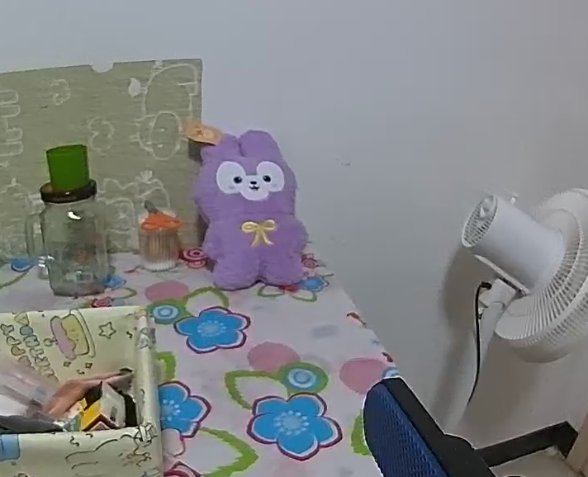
Q1. Report the depth value at pixel x=489, y=256. Give it in mm. Digits only.
A1. 741

Q2. I need to know: is pixel x=26, y=35 over 1000 mm from the camera?
A2. Nope.

Q3. distance camera pixel x=438, y=67
Give it in mm. Digits only.
A3. 774

Q4. Where along the depth axis is pixel x=30, y=158, counting from the camera in mm? Digits only.
A4. 650

Q5. Identify the one closer to the camera: pixel x=527, y=120 or pixel x=196, y=304.
A5. pixel x=196, y=304

Q6. Depth estimate for pixel x=581, y=284, please. Give it in mm. Digits only.
A6. 649

Q7. Tell me how far it is between pixel x=196, y=304 and pixel x=581, y=284. Give it in mm. Digits only.
A7. 541

